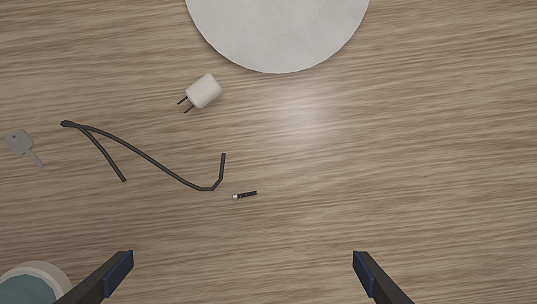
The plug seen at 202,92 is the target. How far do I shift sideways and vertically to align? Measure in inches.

2.3 inches to the left, 3.3 inches up.

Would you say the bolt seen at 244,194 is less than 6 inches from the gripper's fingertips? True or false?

False.

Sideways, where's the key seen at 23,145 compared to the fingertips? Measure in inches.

11.1 inches to the left.

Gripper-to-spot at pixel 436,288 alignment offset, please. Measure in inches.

9.2 inches to the right, 6.6 inches down.

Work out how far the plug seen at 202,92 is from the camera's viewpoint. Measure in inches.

Approx. 13.7 inches.

